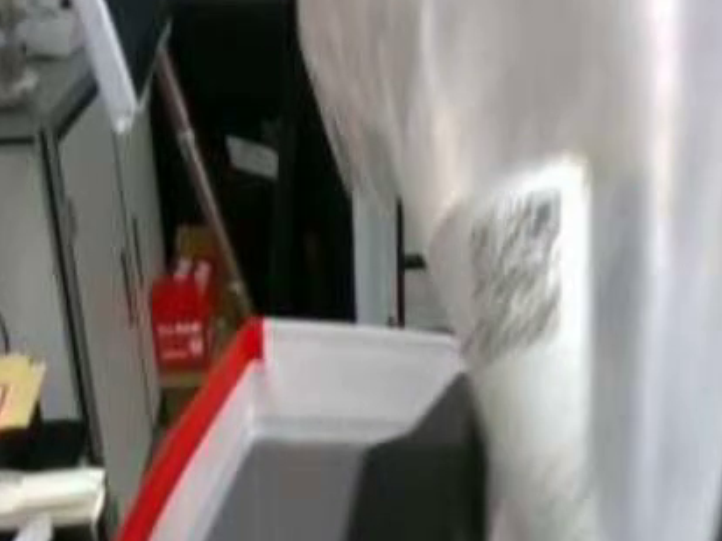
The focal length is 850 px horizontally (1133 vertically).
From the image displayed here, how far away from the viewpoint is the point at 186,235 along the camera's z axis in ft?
8.588

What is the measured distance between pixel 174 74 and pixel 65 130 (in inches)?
32.39

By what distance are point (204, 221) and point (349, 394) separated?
2.378 m

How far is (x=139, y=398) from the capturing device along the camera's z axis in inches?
85.52

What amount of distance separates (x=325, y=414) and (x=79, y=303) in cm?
152.8

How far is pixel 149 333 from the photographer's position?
235.1cm

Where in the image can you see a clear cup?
(594,121)

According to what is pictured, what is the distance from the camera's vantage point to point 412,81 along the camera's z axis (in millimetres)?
116

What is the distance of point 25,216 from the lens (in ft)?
5.243

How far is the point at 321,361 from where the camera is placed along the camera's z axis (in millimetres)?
284

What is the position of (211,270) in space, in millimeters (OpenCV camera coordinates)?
(-417, 9, 2554)

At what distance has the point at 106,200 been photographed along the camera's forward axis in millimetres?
1983

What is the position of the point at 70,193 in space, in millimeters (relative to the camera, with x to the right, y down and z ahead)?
(-533, -100, 1719)

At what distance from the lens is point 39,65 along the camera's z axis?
6.143 ft
